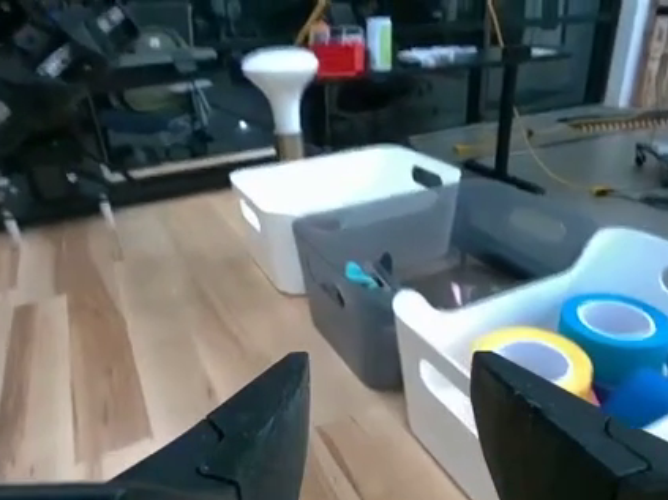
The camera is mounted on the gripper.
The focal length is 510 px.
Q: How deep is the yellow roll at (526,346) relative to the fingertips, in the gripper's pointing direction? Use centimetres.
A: The yellow roll at (526,346) is 15.7cm ahead.
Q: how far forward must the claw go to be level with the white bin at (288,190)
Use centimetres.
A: About 43.2cm along the axis.
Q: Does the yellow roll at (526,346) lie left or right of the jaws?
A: Hmm, right.
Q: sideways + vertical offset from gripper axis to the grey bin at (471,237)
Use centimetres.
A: It's 10.3cm right and 7.1cm down in the gripper's frame.
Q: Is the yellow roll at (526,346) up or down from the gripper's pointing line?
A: It's down.
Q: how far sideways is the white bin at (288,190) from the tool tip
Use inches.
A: For the white bin at (288,190): 2.9in left.
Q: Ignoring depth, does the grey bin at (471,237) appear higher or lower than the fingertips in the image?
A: The grey bin at (471,237) is higher in the image.
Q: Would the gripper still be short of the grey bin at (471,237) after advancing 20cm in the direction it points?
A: Yes
